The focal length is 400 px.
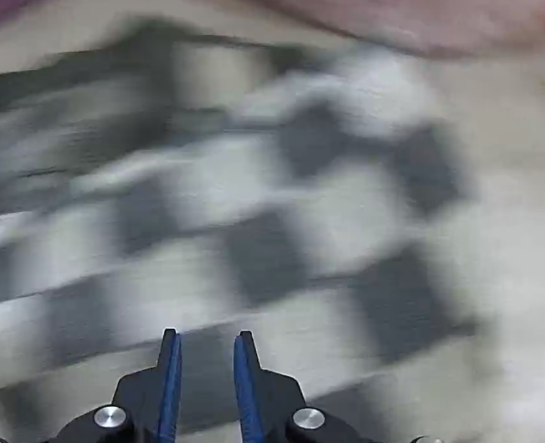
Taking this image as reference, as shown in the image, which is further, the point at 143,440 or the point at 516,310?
the point at 516,310

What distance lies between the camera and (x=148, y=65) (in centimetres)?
27.5

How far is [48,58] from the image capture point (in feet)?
0.942

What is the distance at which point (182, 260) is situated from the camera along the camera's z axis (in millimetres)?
225

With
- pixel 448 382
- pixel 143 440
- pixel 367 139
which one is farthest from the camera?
pixel 367 139

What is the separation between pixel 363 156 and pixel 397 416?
15.7 cm

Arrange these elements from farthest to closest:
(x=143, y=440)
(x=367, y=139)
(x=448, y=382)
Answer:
(x=367, y=139) > (x=448, y=382) > (x=143, y=440)

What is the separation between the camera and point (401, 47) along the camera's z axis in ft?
0.909

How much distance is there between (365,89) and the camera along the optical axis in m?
0.271

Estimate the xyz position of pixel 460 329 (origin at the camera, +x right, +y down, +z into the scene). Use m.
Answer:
(0.111, 0.060, 0.208)

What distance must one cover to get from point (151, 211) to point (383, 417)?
182 millimetres

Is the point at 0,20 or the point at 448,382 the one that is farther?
the point at 0,20

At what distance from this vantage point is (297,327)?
0.211 meters

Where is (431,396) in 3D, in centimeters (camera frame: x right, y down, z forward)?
(9.2, 9.4, 19.5)

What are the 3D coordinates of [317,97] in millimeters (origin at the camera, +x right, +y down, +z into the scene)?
(33, -86, 267)

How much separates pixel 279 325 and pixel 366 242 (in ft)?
0.227

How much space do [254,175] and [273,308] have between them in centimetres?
8.2

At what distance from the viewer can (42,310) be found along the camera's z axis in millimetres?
211

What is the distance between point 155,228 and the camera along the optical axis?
231 mm

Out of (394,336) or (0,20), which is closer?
(394,336)

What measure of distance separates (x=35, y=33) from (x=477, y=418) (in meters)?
0.467

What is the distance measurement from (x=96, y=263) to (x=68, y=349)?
5.5 cm

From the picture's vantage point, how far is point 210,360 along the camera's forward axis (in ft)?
0.670
